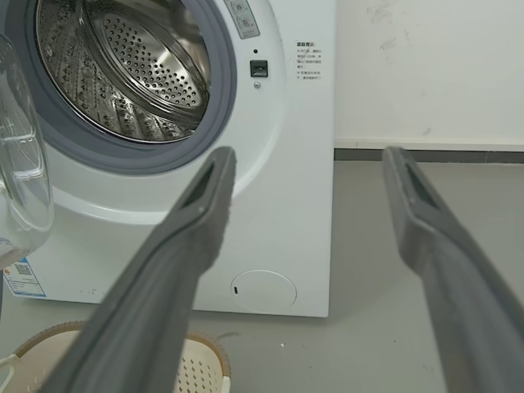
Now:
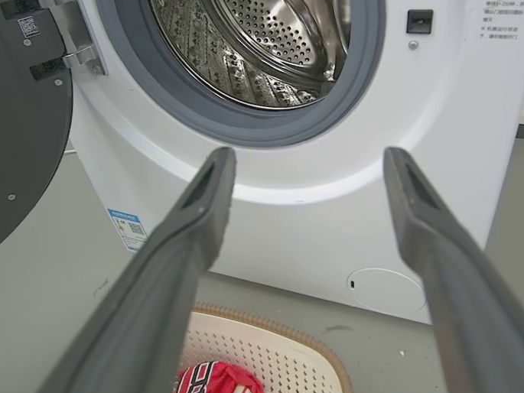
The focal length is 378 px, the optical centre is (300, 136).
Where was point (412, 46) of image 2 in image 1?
[256, 86]
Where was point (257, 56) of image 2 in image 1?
[146, 100]
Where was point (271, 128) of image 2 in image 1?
[154, 156]
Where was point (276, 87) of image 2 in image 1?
[165, 127]
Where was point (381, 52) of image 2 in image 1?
[235, 91]
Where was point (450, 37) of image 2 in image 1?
[279, 79]
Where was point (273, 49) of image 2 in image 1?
[161, 93]
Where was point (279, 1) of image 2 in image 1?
[165, 51]
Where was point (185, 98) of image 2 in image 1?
[74, 135]
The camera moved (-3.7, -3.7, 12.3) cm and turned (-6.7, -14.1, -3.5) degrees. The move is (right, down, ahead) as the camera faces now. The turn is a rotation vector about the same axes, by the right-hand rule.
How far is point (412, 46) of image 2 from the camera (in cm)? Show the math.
Same point in image 1: (256, 86)
Lens distortion: small
Without the rotation = (256, 86) rotated by (6.7, 14.1, 3.5) degrees = (354, 40)
Disparity in x = 354 - 412 = -58 px
Pixels from centre = 354 - 300 = 54 px
Depth = (focal length * move right - pixels from centre * move ahead) / disparity = (378 * (-3.7) - 54 * 12.3) / (-58) = (-1398.6 - 664.2) / (-58) = -2062.8 / (-58) = 35.6 cm
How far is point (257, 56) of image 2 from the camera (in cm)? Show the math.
Same point in image 1: (146, 100)
Lens distortion: small
Without the rotation = (146, 100) rotated by (6.7, 14.1, 3.5) degrees = (248, 52)
Disparity in x = 248 - 257 = -9 px, too small to triangulate
Depth by eye ≈ 78.4 cm
